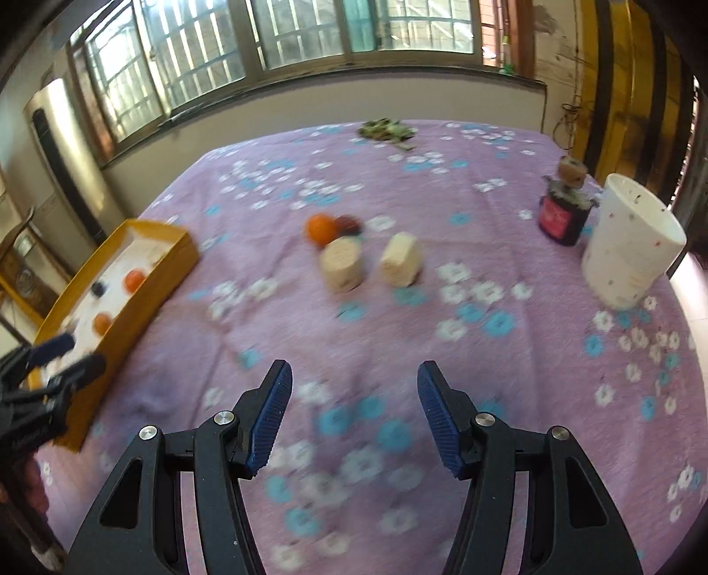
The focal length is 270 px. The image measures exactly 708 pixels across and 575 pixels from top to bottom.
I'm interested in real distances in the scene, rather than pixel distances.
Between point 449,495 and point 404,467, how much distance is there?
3.5 cm

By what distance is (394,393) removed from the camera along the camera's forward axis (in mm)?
171

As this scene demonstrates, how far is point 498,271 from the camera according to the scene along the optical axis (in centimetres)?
22.2

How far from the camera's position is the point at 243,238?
305mm

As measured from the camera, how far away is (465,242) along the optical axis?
9.89 inches

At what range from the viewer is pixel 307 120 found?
1.08 metres

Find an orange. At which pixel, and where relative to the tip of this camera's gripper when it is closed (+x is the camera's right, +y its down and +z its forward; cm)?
(321, 229), offset (-3.0, -9.9, 12.3)

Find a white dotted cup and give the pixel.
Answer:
(629, 248)

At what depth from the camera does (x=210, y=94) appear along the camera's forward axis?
105.3 cm

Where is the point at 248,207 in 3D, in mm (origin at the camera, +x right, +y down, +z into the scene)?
(-149, -127, 358)

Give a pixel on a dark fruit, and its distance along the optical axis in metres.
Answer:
[350, 224], 0.267 metres

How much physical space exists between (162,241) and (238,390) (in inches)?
11.39

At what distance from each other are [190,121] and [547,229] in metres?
1.61

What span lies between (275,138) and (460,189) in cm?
47.5

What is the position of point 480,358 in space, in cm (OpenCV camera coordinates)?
(9.2, 4.5, 17.6)

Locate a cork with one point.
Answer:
(572, 172)

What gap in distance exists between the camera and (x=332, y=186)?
13.93 inches

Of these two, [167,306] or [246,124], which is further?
[246,124]

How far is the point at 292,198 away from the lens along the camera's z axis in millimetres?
350

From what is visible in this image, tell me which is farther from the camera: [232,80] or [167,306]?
[232,80]
